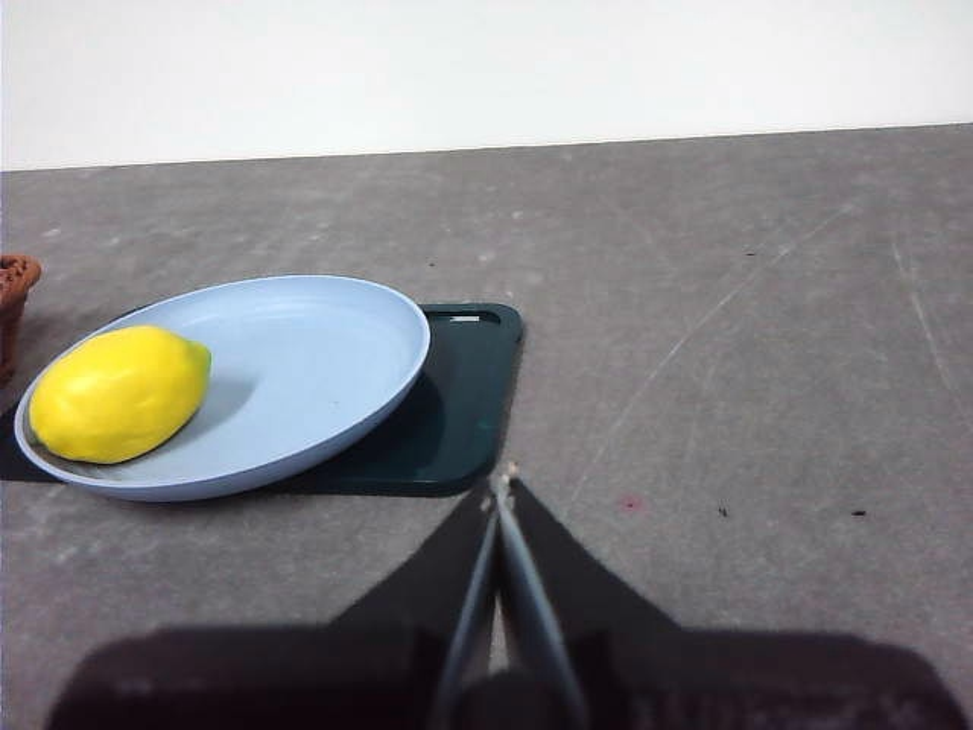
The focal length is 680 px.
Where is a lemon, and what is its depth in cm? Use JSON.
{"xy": [126, 388], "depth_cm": 30.3}
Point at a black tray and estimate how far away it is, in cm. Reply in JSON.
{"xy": [431, 449], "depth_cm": 32.2}
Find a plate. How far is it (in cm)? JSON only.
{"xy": [320, 356], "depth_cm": 39.1}
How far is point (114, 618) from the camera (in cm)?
26.2
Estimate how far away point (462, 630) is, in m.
0.085
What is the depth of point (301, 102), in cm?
74.1
